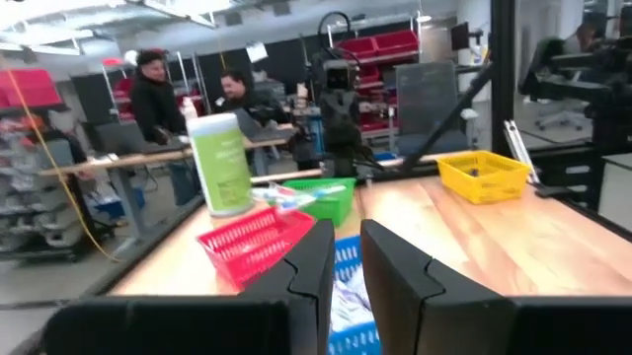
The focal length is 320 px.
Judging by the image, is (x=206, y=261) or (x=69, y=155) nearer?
(x=206, y=261)

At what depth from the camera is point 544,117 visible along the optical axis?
4.128 m

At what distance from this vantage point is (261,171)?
254.4cm

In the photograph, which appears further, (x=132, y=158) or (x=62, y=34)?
(x=62, y=34)

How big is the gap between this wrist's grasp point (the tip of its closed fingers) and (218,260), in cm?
35.9

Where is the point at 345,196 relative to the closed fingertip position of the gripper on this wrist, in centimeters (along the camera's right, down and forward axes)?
(3.8, 1.1, 47.1)

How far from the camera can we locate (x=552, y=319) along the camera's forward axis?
3.5 cm

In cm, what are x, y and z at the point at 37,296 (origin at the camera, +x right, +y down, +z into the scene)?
(-192.4, 79.3, 216.3)

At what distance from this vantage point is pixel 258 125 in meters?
2.358

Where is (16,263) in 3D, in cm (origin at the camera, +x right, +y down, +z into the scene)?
(-259.3, 71.6, 271.7)

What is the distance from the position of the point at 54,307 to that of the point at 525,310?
2.721m

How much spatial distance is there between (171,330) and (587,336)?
47 mm

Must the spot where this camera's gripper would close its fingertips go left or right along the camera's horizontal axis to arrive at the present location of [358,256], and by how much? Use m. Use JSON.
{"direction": "right", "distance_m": 0.042}

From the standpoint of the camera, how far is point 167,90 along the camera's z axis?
246.0 cm

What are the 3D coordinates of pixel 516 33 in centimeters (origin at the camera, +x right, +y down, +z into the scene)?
(40.9, -30.5, 65.3)

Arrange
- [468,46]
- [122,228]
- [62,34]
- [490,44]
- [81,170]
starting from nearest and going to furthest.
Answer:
1. [490,44]
2. [81,170]
3. [122,228]
4. [468,46]
5. [62,34]

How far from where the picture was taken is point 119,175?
2576 millimetres

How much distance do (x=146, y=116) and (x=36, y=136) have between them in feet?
2.530

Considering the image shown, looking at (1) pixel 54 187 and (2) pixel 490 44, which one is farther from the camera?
(1) pixel 54 187

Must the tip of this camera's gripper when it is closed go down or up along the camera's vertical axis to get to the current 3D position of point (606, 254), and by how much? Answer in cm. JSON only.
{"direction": "down", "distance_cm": 7.2}

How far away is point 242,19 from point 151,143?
3039mm

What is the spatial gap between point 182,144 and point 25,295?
1497 mm

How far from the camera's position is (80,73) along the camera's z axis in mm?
4506

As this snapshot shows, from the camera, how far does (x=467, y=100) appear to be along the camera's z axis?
69.9cm

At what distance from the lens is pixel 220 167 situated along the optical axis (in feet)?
2.200

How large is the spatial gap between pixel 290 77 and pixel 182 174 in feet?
7.981

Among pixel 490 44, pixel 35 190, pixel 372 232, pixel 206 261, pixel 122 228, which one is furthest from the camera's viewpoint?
pixel 122 228
